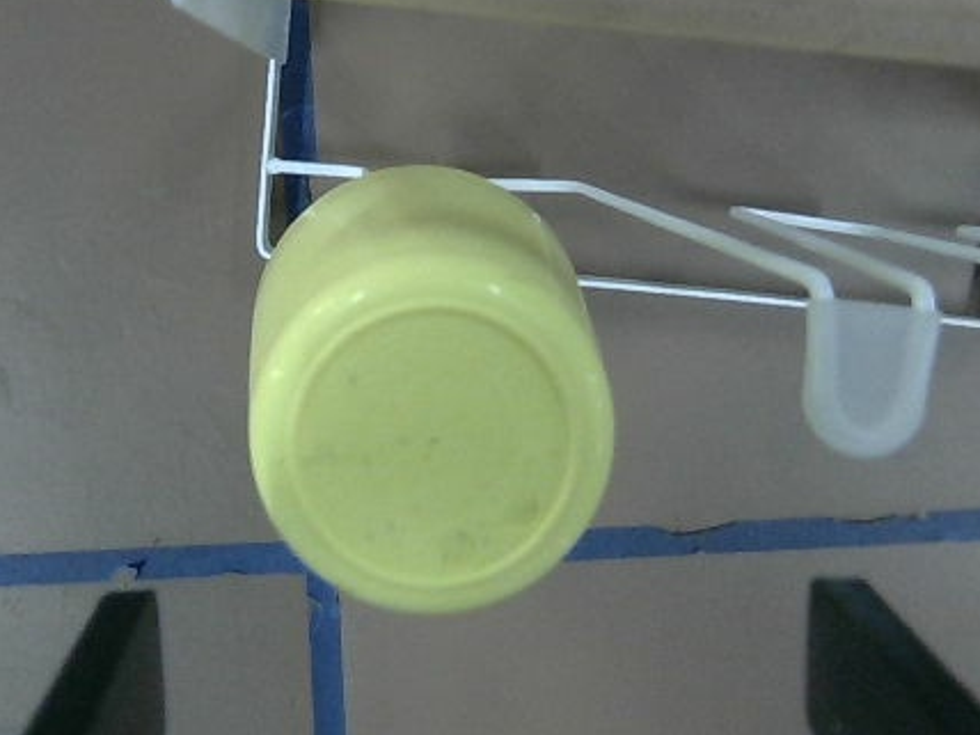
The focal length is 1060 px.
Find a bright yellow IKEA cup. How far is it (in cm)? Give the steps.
Location: (431, 401)
Edges: (250, 390), (607, 390)
Apparent span = 607 − 250 = 357 px
Real span ≈ 5.6 cm
Depth = focal length × real span / apparent span = 1060 × 5.6 / 357 = 16.6 cm
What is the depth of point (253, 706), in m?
0.330
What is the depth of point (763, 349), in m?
0.322
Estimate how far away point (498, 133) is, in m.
0.315
